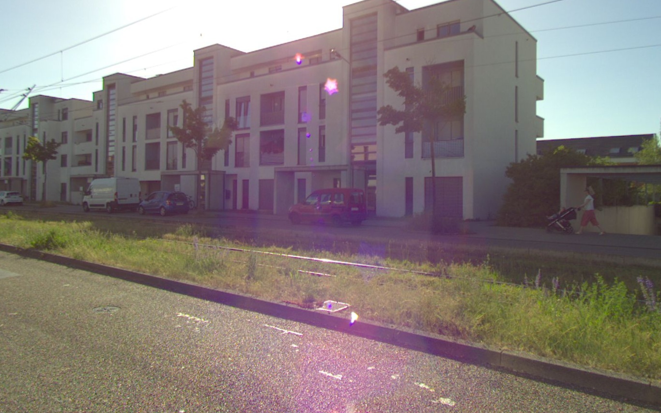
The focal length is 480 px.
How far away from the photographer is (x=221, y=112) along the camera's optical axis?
125 feet

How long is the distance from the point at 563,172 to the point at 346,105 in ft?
42.6

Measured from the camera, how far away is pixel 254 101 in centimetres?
3568

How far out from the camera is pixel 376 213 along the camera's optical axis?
29201mm

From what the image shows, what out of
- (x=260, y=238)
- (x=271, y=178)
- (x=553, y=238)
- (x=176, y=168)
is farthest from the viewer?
(x=176, y=168)

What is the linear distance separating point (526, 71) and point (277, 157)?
1809 centimetres

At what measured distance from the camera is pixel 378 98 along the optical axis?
2897 centimetres

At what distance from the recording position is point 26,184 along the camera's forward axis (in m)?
60.2

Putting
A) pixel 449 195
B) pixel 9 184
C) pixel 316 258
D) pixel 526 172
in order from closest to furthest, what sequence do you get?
1. pixel 316 258
2. pixel 526 172
3. pixel 449 195
4. pixel 9 184

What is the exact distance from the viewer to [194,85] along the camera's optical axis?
131 ft

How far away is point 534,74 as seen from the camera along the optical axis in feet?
114

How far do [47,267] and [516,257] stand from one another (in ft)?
33.3

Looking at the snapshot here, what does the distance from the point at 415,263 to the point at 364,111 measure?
20.7 m

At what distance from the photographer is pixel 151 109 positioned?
44.0 m

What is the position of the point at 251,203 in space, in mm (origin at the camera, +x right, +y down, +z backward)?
(-5914, -270, -35942)

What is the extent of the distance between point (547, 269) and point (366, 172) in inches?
737

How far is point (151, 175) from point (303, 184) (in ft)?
60.7

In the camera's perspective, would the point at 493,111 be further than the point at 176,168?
No

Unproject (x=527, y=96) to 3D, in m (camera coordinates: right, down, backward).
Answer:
(13.45, -7.34, -33.32)

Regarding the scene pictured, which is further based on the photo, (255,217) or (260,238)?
(255,217)

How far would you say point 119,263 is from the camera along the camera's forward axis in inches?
334

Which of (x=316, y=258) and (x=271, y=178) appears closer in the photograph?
(x=316, y=258)

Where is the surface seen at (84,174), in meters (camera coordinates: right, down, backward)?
(-28.50, -3.63, -54.75)
